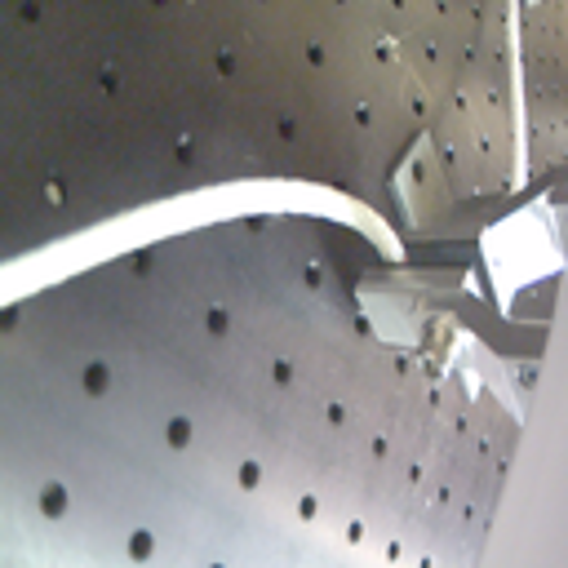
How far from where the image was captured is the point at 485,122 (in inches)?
8.39

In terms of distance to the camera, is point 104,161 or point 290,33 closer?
point 104,161

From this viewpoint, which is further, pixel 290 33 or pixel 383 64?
pixel 383 64

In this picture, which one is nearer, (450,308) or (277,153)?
(450,308)

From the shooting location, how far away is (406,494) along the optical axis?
0.17 m

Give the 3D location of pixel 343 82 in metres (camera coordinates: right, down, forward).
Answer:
(0.022, -0.052, 0.155)

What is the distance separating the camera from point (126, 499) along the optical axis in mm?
107

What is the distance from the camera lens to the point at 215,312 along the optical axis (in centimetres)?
12.7

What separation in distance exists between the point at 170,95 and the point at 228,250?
0.04 metres

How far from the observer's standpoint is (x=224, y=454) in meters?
0.12

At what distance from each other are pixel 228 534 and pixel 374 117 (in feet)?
0.38

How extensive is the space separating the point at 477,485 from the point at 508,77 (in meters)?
0.17

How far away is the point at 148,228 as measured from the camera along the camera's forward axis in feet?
0.35

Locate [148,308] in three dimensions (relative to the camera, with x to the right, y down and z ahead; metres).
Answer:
(-0.033, 0.005, 0.113)

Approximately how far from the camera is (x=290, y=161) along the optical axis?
0.460 feet

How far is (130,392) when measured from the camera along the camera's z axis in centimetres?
10.9
